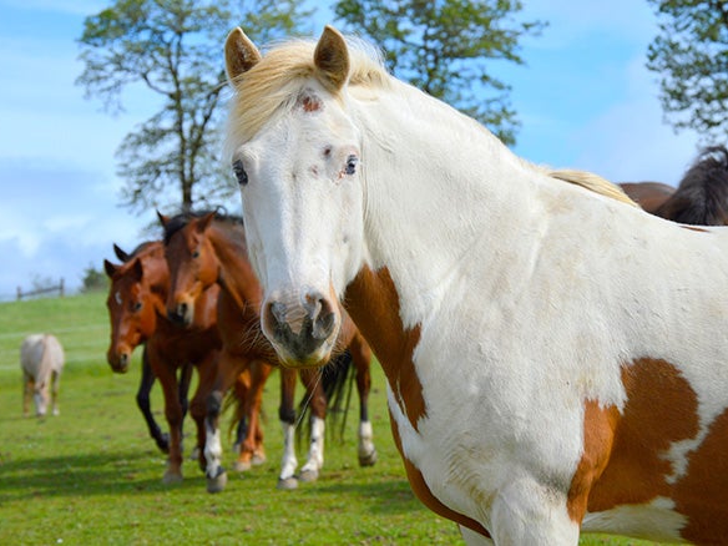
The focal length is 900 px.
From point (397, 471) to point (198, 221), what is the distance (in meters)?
3.62

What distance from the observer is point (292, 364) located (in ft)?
9.19

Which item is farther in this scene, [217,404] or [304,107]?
[217,404]

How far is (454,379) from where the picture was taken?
9.79 feet

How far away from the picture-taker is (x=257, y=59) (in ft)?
10.6

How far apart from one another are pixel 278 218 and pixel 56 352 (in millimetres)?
18611

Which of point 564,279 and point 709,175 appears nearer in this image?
point 564,279

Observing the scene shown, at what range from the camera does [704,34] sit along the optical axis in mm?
27860

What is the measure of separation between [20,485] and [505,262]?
31.9 ft

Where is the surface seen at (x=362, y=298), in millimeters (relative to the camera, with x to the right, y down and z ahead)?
(-7, 90, 3178)

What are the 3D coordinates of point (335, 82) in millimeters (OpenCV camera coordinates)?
(-95, -644, 3043)

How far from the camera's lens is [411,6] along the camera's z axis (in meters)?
33.5

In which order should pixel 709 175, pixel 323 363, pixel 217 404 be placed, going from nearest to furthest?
pixel 323 363
pixel 709 175
pixel 217 404

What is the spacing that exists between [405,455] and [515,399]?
1.77ft

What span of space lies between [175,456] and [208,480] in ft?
3.69

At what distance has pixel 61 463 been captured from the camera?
42.0ft

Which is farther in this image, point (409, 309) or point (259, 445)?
point (259, 445)

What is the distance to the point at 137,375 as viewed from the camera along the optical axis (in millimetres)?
24837

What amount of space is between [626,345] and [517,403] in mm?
420

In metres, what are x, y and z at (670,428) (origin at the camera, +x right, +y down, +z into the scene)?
(1.01, 0.51, 2.96)

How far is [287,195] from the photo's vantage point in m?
2.85

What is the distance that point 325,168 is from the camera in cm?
291

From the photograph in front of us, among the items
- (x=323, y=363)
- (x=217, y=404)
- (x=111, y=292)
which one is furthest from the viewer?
(x=111, y=292)
